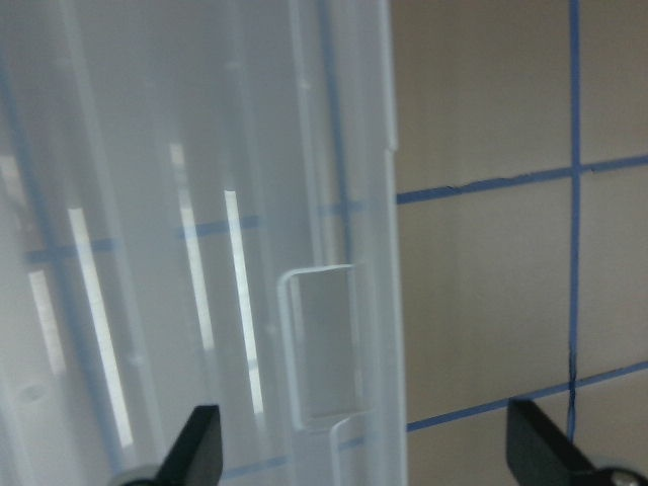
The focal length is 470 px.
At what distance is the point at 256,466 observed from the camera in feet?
1.509

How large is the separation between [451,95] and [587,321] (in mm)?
293

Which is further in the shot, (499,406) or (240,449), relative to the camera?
(499,406)

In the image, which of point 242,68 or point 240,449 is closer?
point 242,68

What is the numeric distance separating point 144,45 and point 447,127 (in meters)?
0.257

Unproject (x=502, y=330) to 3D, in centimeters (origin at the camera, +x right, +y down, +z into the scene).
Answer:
(18.3, 9.1, 48.8)

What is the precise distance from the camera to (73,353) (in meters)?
0.393

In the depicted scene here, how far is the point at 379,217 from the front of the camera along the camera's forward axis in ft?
1.401

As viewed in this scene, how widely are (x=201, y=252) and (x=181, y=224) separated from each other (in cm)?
2.9

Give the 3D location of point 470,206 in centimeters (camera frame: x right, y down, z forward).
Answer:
(13.6, -3.5, 44.5)

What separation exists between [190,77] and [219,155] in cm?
6.2

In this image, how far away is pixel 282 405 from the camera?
17.75 inches

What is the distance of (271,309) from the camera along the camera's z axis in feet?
1.393

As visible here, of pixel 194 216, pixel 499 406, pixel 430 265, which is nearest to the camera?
pixel 194 216

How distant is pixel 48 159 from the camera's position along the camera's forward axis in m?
0.354

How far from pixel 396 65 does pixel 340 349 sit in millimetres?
262

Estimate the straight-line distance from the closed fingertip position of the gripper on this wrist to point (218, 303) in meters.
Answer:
0.273

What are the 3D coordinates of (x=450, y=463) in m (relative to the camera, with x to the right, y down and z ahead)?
(0.135, 0.241, 0.514)

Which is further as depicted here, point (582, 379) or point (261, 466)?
point (582, 379)

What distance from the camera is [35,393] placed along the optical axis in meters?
0.393

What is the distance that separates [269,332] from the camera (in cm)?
42.9

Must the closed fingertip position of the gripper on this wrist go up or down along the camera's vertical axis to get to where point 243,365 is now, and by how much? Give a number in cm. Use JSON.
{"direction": "down", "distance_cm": 5.4}

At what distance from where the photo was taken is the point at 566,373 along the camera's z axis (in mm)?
521

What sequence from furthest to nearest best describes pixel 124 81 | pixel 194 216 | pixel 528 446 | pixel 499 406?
pixel 499 406
pixel 194 216
pixel 124 81
pixel 528 446

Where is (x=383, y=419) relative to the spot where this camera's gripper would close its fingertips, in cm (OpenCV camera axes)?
(4.6, 12.3, 32.0)

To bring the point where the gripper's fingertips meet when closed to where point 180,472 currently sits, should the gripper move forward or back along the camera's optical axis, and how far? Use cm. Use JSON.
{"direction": "back", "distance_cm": 5.0}

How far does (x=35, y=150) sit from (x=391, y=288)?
0.315 meters
